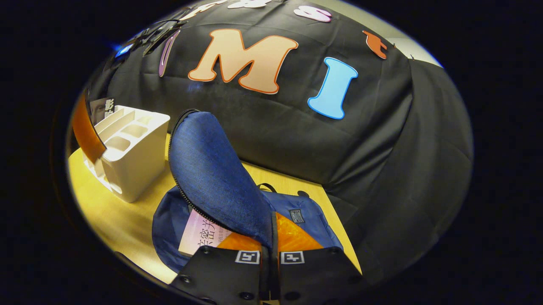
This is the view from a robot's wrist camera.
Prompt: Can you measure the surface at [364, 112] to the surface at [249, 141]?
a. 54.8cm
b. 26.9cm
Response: a. 54.8cm

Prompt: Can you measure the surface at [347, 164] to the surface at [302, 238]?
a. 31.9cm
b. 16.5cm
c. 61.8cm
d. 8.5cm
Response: c. 61.8cm

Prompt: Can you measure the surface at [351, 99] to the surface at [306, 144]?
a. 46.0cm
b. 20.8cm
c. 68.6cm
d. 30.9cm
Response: d. 30.9cm

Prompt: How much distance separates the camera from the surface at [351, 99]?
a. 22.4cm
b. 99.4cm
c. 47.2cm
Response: c. 47.2cm

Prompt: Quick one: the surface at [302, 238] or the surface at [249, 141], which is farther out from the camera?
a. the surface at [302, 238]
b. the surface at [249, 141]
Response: b. the surface at [249, 141]

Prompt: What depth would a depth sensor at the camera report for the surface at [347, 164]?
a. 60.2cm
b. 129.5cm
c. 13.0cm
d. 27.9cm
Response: a. 60.2cm

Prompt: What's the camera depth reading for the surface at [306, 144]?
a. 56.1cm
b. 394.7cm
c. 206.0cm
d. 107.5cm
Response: a. 56.1cm

